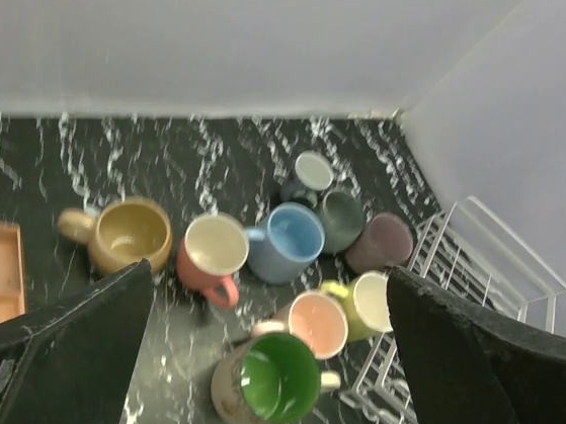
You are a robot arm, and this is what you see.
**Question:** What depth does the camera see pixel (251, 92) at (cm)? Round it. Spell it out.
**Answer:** Seventy-four centimetres

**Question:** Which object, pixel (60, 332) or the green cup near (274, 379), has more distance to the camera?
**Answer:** The green cup near (274, 379)

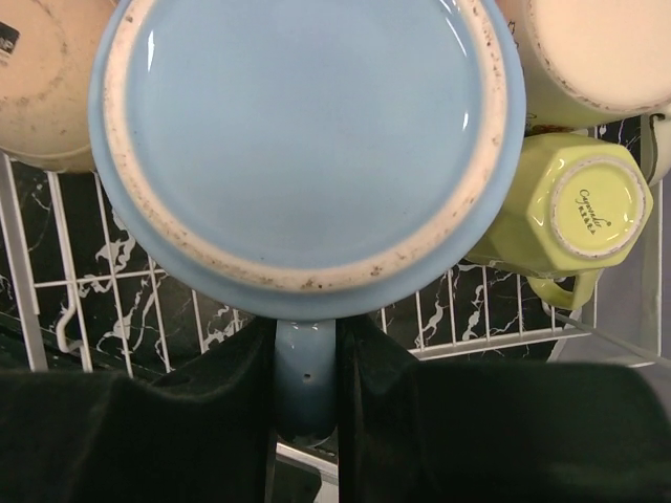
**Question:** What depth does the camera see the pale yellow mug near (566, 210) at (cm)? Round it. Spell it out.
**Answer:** Nineteen centimetres

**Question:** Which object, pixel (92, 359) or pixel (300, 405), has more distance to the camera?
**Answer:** Pixel (92, 359)

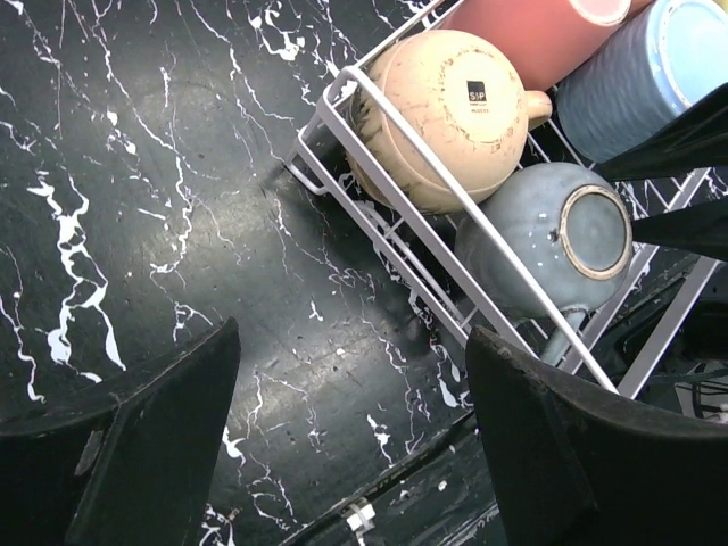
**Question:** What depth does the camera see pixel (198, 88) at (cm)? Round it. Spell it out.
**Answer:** Thirty centimetres

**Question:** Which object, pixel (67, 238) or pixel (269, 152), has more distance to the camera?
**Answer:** Pixel (269, 152)

